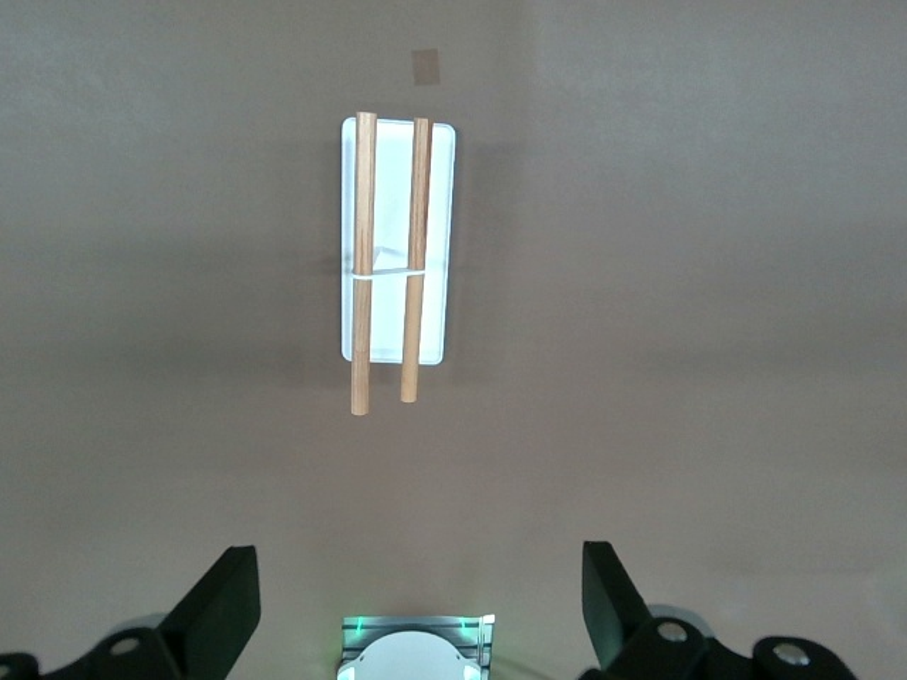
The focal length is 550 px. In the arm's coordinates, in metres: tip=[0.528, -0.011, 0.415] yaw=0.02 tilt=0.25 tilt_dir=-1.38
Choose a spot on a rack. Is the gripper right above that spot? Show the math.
Rack: at (393, 255)
Spot straight below the gripper: (428, 272)
Error right in the image ≈ -0.034 m
Error up in the image ≈ 0.018 m
Image right, in the arm's axes = (cos(yaw), sin(yaw)) = (cos(0.02), sin(0.02)) = (1.000, 0.020)
Image up, in the arm's axes = (-sin(yaw), cos(yaw)) = (-0.020, 1.000)
Move = error right × image right + error up × image up = -0.034 × (1.000, 0.020) + 0.018 × (-0.020, 1.000) = (-0.034, 0.017) m
New position = tip + move = (0.528, -0.011) + (-0.034, 0.017) = (0.494, 0.006) m
Distance to move = √((-0.034)² + 0.017²) = 0.038 m
Lined up (within 0.02 m)? 0.038 ≥ 0.02, so no
